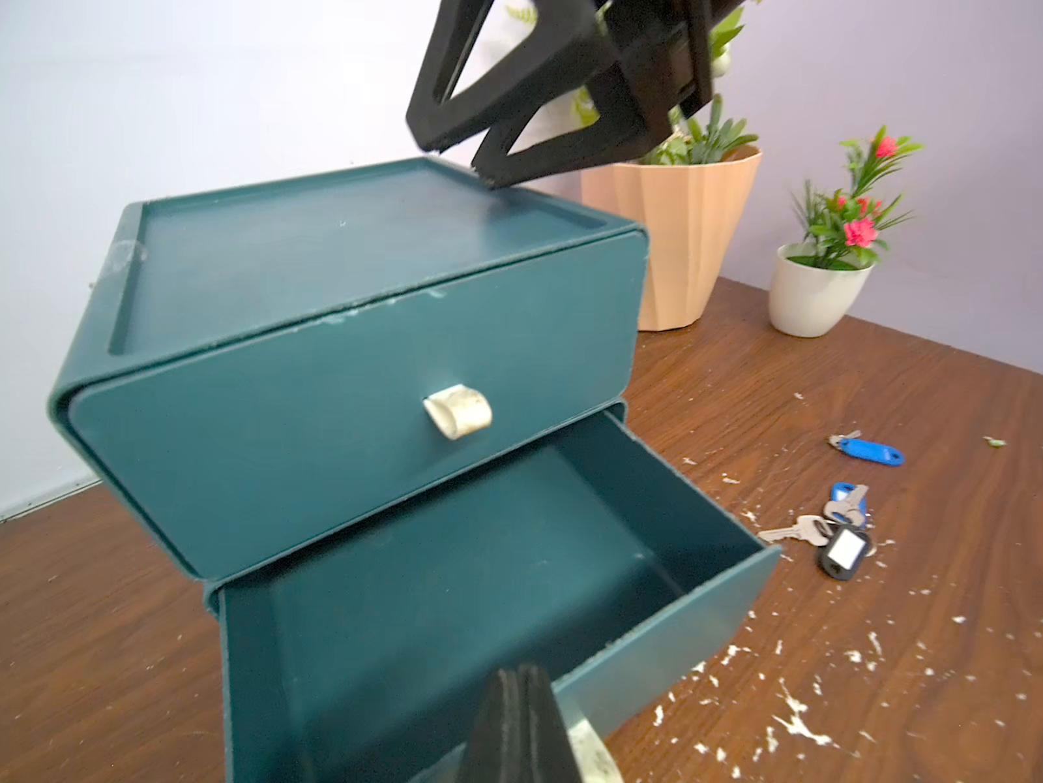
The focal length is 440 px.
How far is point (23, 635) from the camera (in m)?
0.298
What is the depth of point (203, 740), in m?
0.247
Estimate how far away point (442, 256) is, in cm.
15.5
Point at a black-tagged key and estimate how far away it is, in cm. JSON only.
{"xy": [843, 552], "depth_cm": 31.2}
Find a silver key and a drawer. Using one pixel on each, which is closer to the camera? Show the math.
Silver key: at (812, 528), depth ≈ 33.3 cm
Drawer: at (256, 442), depth ≈ 13.0 cm
Compare the depths: 13.0 < 33.3
Closer: drawer
